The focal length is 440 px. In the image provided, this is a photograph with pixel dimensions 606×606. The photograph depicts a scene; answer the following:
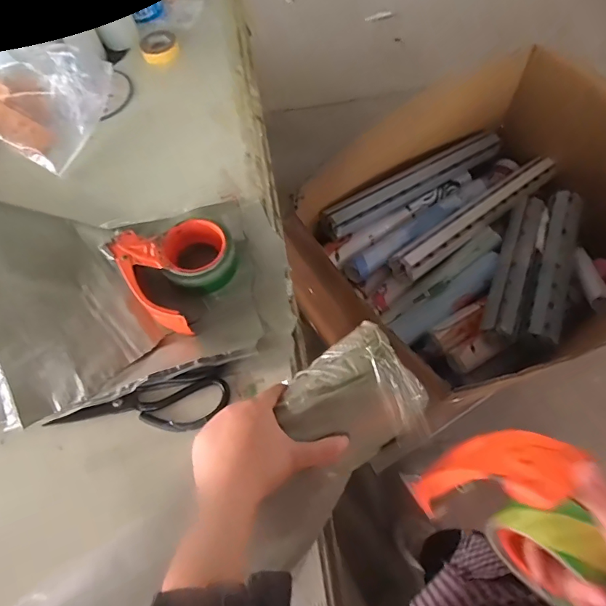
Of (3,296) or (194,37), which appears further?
(194,37)

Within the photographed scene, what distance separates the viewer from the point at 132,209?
647 millimetres

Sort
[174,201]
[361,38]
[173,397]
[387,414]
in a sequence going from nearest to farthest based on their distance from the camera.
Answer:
[387,414], [173,397], [174,201], [361,38]

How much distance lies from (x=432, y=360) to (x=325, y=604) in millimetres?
714

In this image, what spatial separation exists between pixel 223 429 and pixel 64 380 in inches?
10.13

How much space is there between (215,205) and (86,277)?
20.3 centimetres

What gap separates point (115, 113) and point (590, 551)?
83.4 cm

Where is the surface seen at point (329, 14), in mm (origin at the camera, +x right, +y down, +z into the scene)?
(139, -1515, 2292)

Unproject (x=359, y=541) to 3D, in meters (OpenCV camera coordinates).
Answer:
(0.151, 0.639, 1.169)

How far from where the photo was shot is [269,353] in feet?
1.711

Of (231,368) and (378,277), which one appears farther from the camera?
(378,277)

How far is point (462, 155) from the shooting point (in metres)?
1.266

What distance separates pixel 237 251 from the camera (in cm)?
59.6

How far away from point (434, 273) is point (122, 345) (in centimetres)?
80.5

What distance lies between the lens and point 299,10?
2.320 meters

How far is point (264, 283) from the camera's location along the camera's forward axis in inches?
22.41

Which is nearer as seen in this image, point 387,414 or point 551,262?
point 387,414

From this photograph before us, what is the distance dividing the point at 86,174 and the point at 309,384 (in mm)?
508

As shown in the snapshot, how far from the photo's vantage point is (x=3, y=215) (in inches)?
23.34

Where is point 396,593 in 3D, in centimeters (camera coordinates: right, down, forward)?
(24.1, 74.8, 112.5)

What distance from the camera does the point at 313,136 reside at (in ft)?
7.281

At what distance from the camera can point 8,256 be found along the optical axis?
573 millimetres

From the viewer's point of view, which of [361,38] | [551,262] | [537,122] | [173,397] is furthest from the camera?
[361,38]
